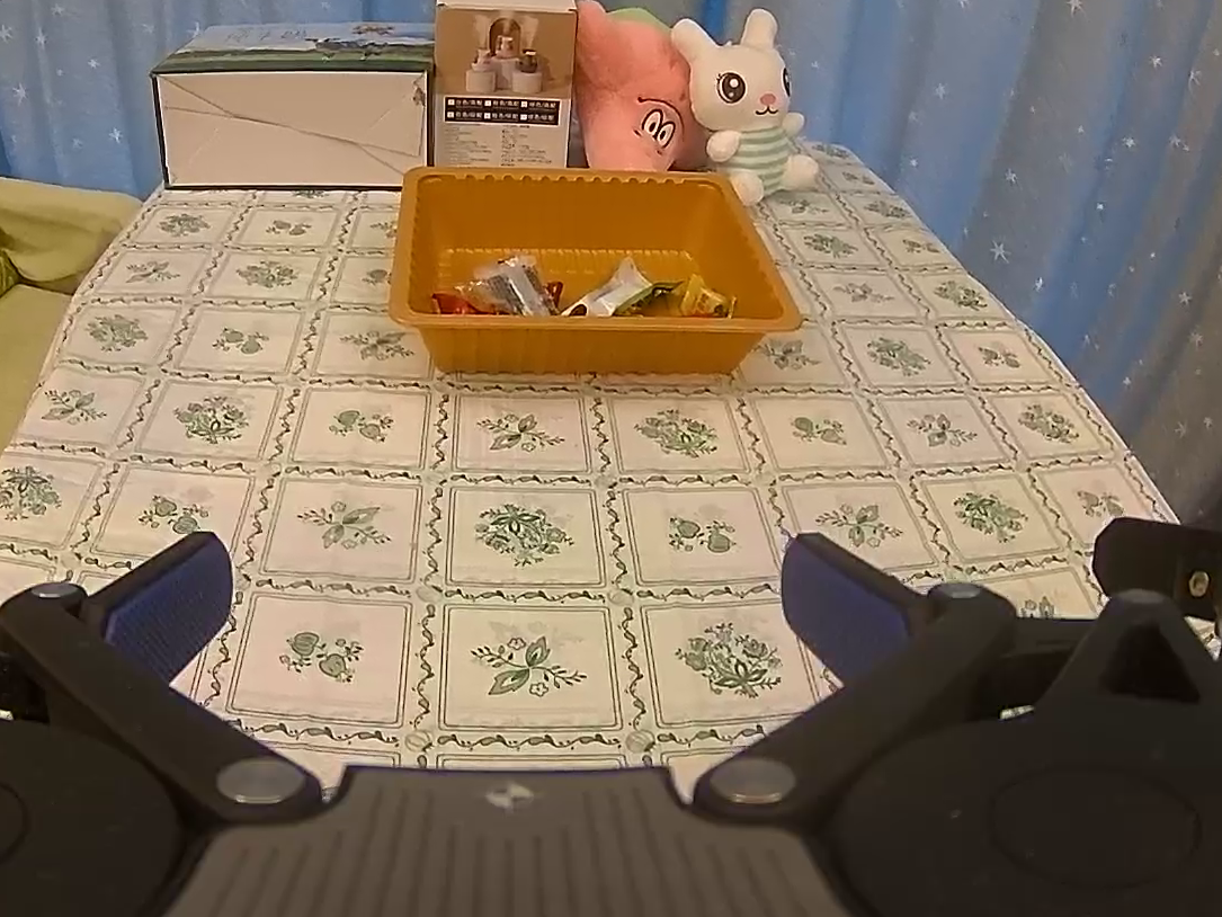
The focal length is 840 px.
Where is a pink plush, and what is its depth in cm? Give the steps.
Position in the image: (632, 83)
Opposite edges: (576, 85), (689, 85)
Apparent span = 689 − 576 = 113 px
Physical span ≈ 11.4 cm
Distance = focal length × physical span / apparent span = 840 × 11.4 / 113 = 84.7 cm
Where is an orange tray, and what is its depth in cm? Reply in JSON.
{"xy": [683, 225], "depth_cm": 70.6}
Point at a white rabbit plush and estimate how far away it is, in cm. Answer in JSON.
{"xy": [739, 83], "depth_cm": 76.7}
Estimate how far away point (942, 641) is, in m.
0.078
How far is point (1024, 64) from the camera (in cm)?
92.2
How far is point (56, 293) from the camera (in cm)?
125.9
